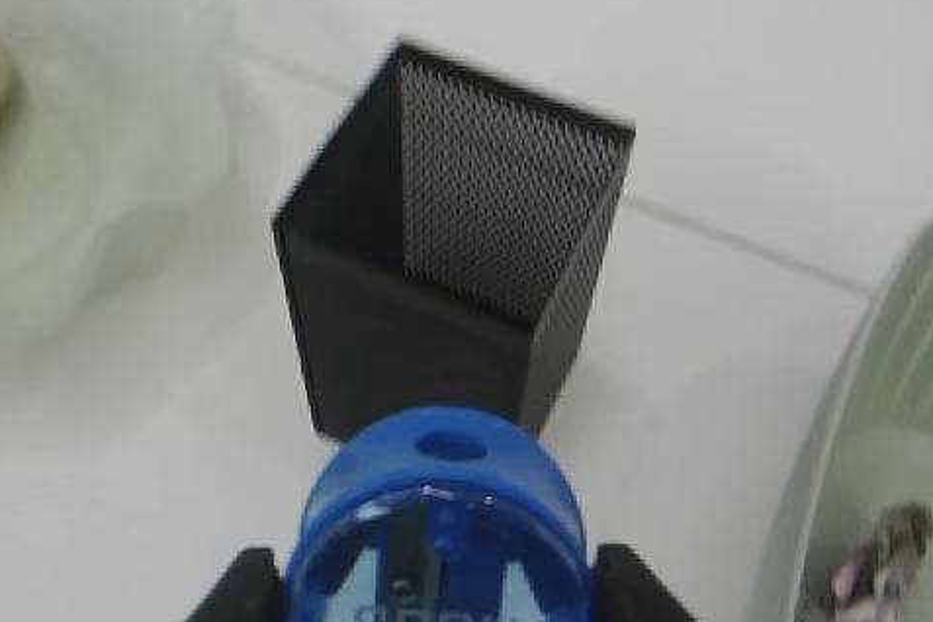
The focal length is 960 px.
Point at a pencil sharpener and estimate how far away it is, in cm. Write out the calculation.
Position in the image: (439, 591)
Edge pixels: (286, 580), (591, 580)
Size in the image = 591 − 286 = 305 px
True size ≈ 3.4 cm
Distance = focal length × true size ÷ size in the image = 960 × 3.4 ÷ 305 = 10.7 cm
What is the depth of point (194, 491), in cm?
32.1
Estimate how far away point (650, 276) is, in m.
0.368
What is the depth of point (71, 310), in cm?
35.6
